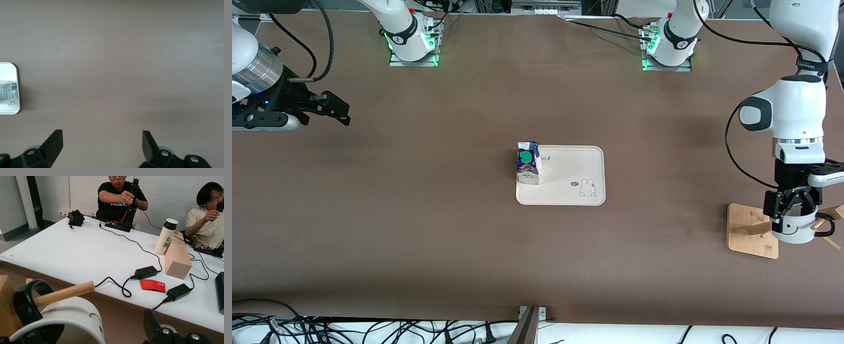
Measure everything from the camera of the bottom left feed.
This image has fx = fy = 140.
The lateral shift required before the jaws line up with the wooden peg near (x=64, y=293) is 3.5 cm left.
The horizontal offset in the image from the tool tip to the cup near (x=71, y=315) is 2.8 cm left.
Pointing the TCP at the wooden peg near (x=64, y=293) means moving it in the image up.
